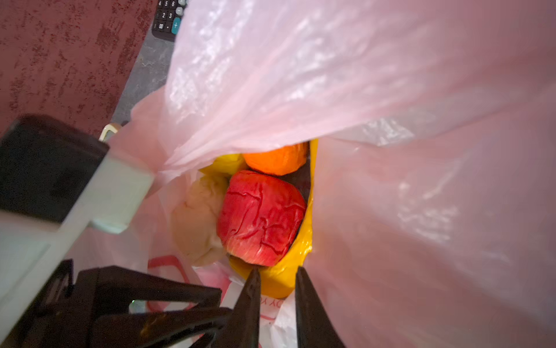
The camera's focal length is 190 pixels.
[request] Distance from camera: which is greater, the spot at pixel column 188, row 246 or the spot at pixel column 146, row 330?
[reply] The spot at pixel column 188, row 246.
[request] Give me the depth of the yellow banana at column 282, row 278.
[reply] 15.4 centimetres.
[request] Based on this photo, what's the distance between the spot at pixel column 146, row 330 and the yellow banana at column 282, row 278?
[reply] 9.2 centimetres.
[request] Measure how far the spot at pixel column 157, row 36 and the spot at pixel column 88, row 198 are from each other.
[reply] 38.2 centimetres.
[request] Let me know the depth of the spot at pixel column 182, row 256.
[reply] 16.1 centimetres.
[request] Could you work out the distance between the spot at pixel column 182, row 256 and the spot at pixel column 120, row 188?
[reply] 10.1 centimetres.
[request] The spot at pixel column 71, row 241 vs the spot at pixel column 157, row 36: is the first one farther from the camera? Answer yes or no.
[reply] No.
